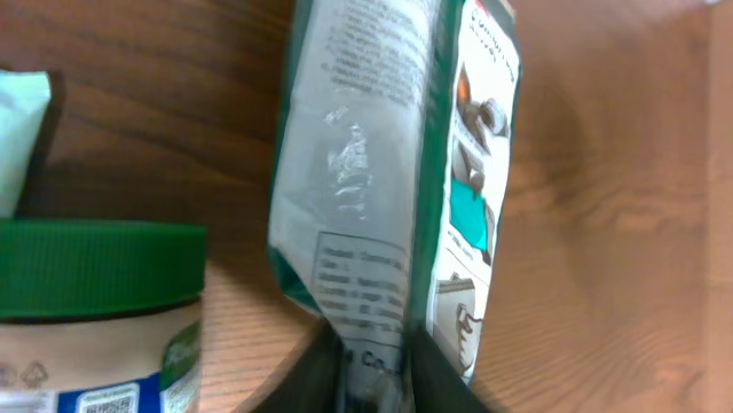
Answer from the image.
If the green plastic glove packet at pixel (24, 86) were moved across to the opposite side of the gripper, which way would it go in the image, left or right?
right
Sweeping your gaze down the frame from its upper edge, which would you notice first, the jar at pixel (103, 279) or the green plastic glove packet at pixel (24, 86)?
the green plastic glove packet
